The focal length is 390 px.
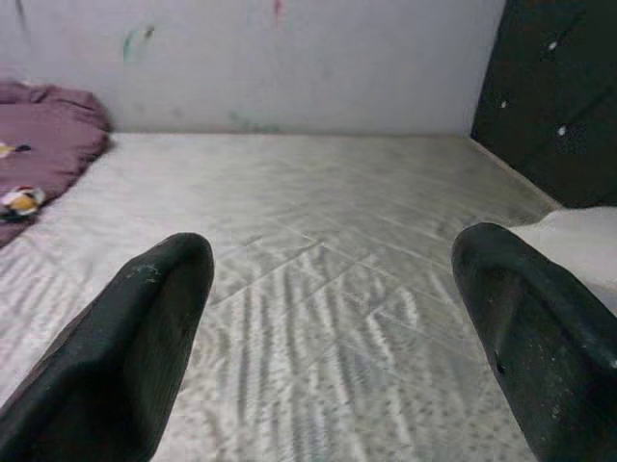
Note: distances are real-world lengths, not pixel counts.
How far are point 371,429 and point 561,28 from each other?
3.455 feet

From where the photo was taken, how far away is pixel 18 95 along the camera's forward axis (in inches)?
45.35

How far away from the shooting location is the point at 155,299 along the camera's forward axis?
69mm

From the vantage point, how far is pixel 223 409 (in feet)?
1.59

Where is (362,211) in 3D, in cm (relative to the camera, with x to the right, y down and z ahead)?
(11.9, -4.3, 91.4)

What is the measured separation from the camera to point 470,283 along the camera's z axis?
0.09 meters

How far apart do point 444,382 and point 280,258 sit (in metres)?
0.36

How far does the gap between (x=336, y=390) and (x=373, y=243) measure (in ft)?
1.18

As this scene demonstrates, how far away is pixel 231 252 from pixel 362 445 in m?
0.42

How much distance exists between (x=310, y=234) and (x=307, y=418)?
40.7 centimetres

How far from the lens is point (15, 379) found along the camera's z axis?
508mm

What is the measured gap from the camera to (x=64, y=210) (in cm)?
86.1

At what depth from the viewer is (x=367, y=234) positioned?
0.83m

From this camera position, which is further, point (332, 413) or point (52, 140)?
point (52, 140)

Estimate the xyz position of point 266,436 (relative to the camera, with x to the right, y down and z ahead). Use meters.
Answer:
(-0.052, 0.243, 0.459)

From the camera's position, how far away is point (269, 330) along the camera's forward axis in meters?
0.60

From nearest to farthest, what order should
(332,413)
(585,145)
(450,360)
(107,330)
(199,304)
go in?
(107,330), (199,304), (332,413), (450,360), (585,145)

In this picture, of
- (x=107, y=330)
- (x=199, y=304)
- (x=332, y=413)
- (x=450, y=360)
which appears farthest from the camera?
(x=450, y=360)

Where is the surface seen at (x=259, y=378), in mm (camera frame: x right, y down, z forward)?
(-68, 200, 526)

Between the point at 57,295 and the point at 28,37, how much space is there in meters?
0.92

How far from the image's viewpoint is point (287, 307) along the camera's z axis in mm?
641

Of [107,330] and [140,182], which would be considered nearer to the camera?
[107,330]
